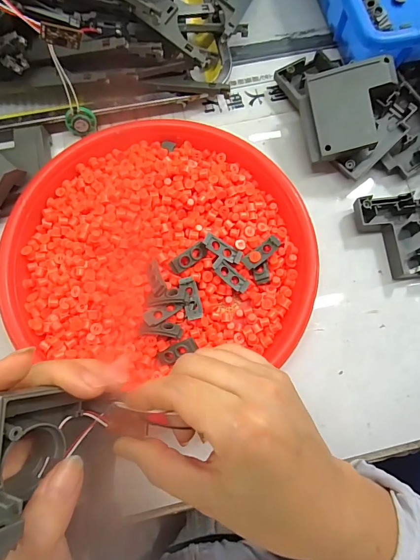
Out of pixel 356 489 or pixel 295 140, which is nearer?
pixel 356 489

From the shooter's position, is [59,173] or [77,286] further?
[59,173]

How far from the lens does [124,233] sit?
0.976 ft

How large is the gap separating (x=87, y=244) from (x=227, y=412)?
20.1 cm

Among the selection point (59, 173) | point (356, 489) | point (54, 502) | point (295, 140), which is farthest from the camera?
point (295, 140)

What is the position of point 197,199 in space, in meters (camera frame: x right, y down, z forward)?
(-0.010, -0.069, 0.304)

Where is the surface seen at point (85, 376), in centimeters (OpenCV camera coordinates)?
(-5.8, 4.5, 16.5)

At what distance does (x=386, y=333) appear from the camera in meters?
0.31

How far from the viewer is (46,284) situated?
29.0 cm

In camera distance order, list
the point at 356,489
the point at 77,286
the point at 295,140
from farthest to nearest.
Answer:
the point at 295,140 → the point at 77,286 → the point at 356,489

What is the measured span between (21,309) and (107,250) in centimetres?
8.1

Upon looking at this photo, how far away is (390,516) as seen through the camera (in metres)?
0.19

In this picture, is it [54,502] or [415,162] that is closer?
[54,502]

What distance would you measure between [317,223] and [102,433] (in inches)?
9.99

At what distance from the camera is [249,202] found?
1.028ft

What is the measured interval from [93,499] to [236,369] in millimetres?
111

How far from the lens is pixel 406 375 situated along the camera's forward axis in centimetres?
29.9

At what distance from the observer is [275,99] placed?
1.220 ft

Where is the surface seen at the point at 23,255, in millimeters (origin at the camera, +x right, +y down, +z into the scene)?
(-157, -21, 299)

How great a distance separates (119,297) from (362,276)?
215mm

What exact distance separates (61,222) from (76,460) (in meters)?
0.21

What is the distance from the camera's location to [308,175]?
0.35 metres

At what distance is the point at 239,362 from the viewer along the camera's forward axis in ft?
0.58
